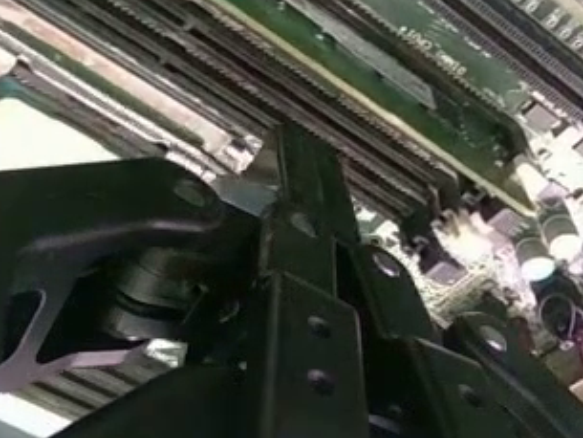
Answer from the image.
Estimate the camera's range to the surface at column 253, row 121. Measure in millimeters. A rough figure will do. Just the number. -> 178
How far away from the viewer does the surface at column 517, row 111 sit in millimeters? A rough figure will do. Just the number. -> 180
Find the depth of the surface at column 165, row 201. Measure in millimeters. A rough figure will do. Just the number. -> 106
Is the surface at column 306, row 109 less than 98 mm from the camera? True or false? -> False
